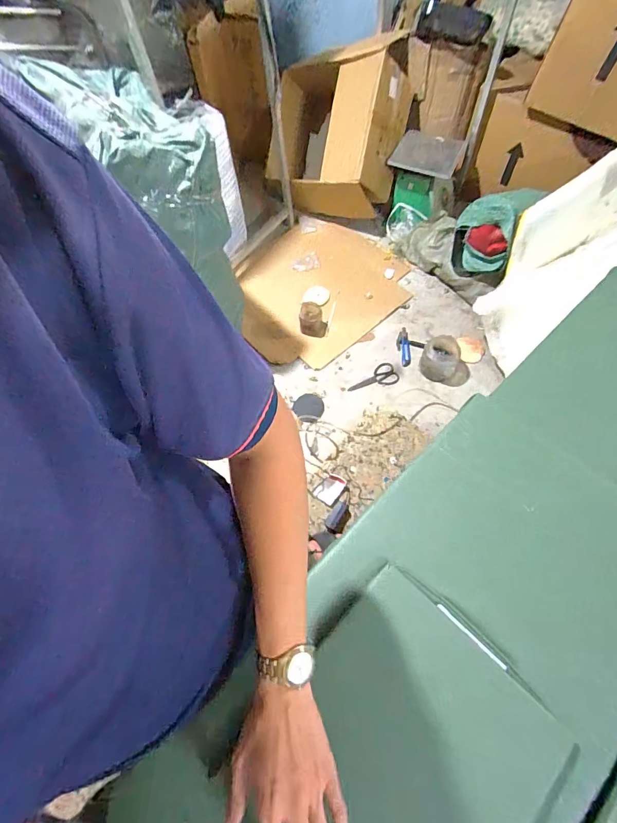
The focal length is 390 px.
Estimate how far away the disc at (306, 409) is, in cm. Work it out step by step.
Edge pixels: (291, 407), (324, 407)
Actual span ~ 13.0 cm
Span in the image = 324 - 291 = 33 px
Distance from the camera = focal length * actual span / span in the image = 390 * 13.0 / 33 = 153.6 cm
